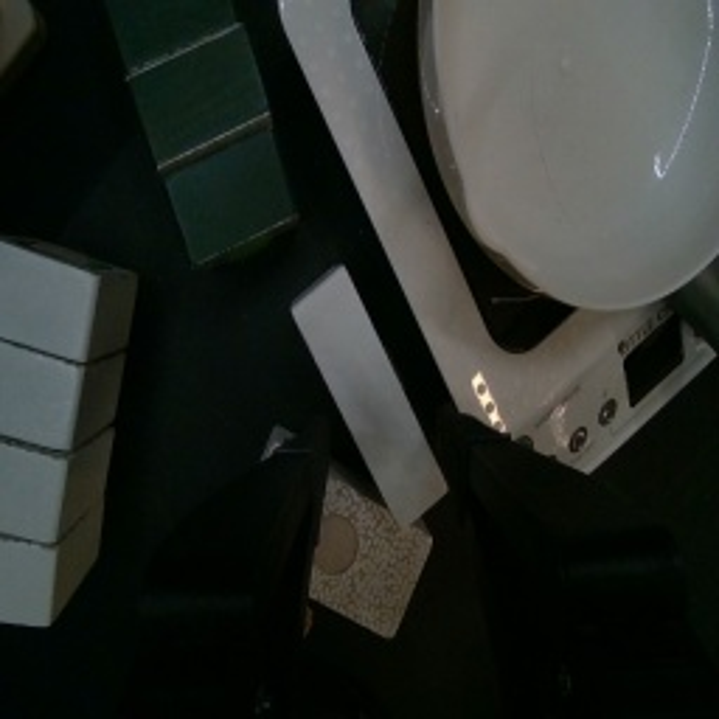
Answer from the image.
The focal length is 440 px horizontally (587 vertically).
1. Estimate the distance from the camera to the surface at [12, 428]. Answer in millimetres. Number only.
129
2. What is the distance between the camera and the surface at [248, 411] (millimetres)? Number only.
172
3. What's the camera's distance to the surface at [105, 220] (millimetres)? Number only.
155
4. Quick one: the surface at [164, 161] or the surface at [554, 330], which is farther out from the camera?
surface at [554, 330]
5. how far is the surface at [248, 411] from the surface at [29, 492] in real life
Answer in millimetres. Number only.
71
6. Say how far the surface at [105, 220] is from the surface at [164, 161]. Answer in millimetres. Number only.
47
